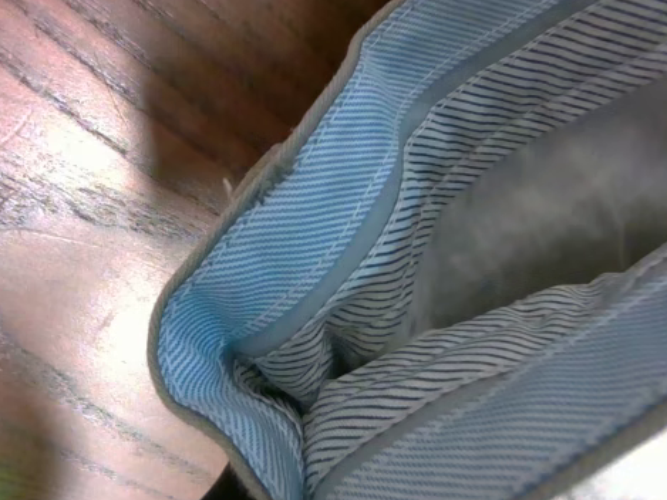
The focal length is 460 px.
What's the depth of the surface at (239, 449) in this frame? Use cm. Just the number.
6.6
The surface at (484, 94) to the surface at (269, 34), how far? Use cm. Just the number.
4.5
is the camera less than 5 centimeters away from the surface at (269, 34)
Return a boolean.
false
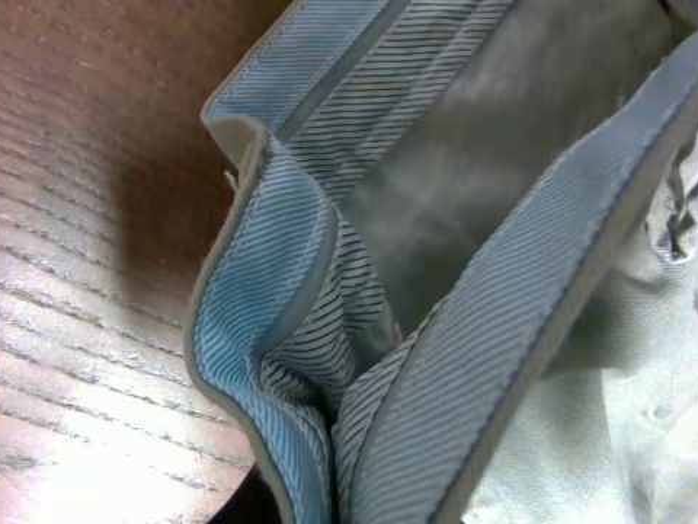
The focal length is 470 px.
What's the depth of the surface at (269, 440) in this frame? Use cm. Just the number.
7.1
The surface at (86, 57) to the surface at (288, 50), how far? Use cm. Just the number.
4.4
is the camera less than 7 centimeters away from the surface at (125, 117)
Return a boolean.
false
